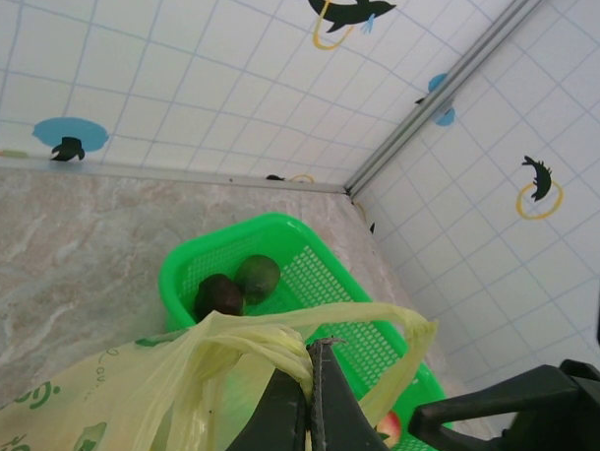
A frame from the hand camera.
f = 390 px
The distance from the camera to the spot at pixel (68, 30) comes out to forty-two centimetres.
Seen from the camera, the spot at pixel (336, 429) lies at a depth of six centimetres.
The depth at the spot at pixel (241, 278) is fifty-two centimetres.
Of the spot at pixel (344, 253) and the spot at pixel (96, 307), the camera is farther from the spot at pixel (344, 253).
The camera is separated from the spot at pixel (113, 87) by fifty centimetres.
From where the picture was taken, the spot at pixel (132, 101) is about fifty-three centimetres away.
